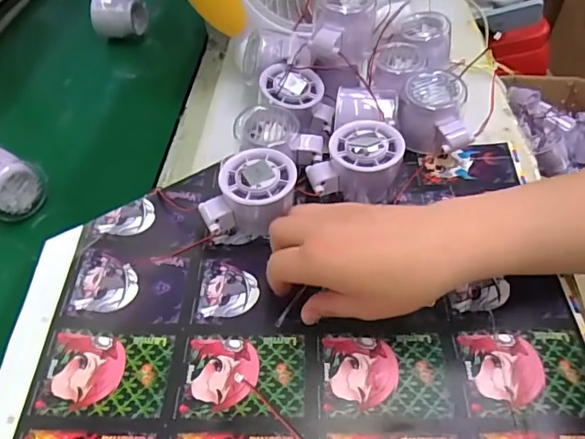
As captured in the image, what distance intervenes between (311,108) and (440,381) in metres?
0.258

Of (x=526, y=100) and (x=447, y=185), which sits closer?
(x=447, y=185)

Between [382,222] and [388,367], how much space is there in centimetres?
10.1

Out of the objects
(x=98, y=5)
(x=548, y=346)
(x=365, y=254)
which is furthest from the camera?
(x=98, y=5)

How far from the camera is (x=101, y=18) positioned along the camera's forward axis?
2.018 ft

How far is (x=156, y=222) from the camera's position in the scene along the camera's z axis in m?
0.403

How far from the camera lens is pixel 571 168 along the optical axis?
83.5 cm

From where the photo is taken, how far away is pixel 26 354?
1.065ft

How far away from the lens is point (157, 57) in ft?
2.187

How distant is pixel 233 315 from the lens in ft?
1.166

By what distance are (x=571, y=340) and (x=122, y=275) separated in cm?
32.3

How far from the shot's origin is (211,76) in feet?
1.871

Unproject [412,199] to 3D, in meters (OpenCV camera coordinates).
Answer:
(0.104, -0.017, 0.420)

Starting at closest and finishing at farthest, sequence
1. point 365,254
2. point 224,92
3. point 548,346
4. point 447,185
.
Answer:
1. point 365,254
2. point 548,346
3. point 447,185
4. point 224,92

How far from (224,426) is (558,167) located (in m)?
0.767

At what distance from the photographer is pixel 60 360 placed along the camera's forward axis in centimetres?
32.7

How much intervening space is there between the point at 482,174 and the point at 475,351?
17.4 cm

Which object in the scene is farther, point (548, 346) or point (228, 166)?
point (228, 166)

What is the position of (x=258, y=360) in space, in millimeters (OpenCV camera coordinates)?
(-23, 96, 331)

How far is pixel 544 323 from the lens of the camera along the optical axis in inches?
13.16

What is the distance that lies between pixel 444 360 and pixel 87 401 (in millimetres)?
235

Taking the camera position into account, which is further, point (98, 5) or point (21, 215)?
point (98, 5)

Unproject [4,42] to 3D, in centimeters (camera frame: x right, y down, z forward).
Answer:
(-43.1, -26.4, 72.3)
